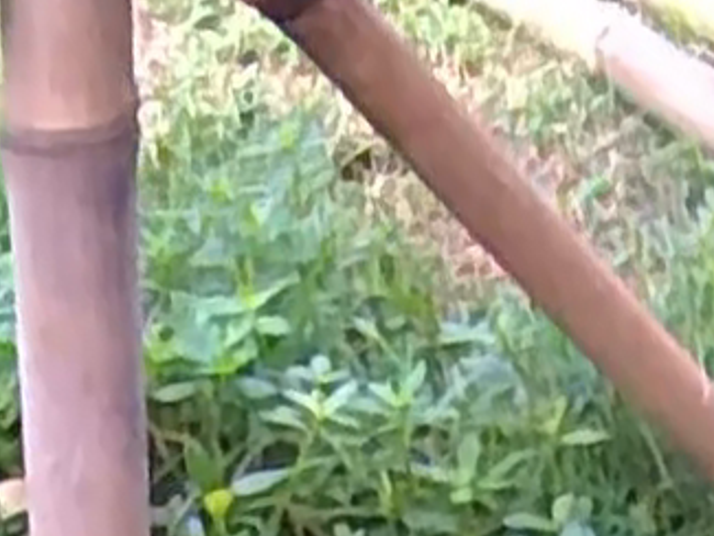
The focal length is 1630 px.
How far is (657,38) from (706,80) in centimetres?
9.7

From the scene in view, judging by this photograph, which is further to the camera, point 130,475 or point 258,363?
point 258,363

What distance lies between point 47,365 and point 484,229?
8.45 inches

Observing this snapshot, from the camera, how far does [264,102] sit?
138.2cm

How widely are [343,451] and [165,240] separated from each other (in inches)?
7.57

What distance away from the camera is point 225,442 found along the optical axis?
0.96 m

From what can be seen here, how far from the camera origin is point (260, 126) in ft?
4.46

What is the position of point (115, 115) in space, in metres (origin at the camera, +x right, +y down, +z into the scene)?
(-0.103, -0.066, 0.703)

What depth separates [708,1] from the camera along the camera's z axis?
152.7 cm

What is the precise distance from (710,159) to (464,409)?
1.436ft

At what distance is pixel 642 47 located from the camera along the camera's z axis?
1467 mm

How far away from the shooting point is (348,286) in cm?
107.6

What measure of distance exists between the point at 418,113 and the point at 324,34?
0.220ft

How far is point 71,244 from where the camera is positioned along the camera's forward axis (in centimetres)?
72.8

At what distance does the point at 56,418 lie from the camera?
0.74 meters

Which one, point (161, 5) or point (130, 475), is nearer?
point (130, 475)

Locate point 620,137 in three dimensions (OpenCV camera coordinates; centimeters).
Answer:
(22.1, -10.9, 135.7)

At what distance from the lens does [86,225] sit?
729 mm

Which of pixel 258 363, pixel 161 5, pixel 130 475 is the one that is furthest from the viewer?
pixel 161 5

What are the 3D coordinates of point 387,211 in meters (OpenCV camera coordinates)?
(0.024, -0.044, 1.269)

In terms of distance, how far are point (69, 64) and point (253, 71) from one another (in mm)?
735

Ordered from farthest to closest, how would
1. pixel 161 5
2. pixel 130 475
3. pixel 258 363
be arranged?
pixel 161 5
pixel 258 363
pixel 130 475
